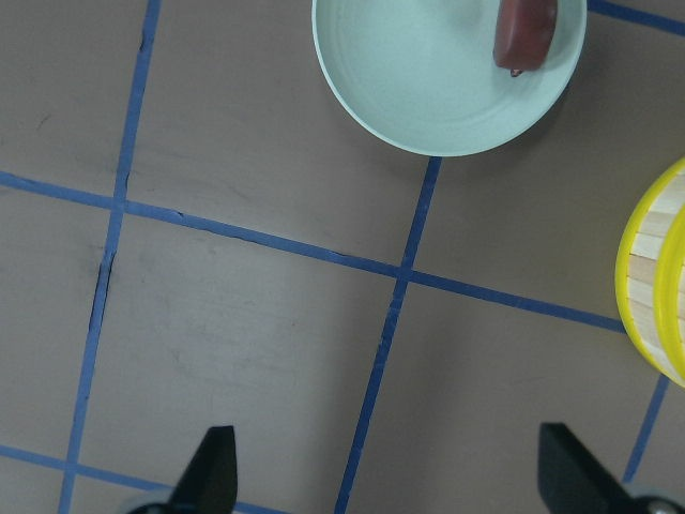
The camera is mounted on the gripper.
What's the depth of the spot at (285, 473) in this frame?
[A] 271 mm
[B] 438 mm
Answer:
[B] 438 mm
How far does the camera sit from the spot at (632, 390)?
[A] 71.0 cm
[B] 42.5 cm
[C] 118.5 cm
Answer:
[B] 42.5 cm
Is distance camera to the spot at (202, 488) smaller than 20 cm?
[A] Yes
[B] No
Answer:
[A] Yes
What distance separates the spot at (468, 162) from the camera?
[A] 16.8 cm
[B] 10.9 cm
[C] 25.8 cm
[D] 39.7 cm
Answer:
[D] 39.7 cm
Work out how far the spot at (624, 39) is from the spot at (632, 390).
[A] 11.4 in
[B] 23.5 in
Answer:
[A] 11.4 in
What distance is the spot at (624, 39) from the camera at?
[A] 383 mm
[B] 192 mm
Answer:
[A] 383 mm
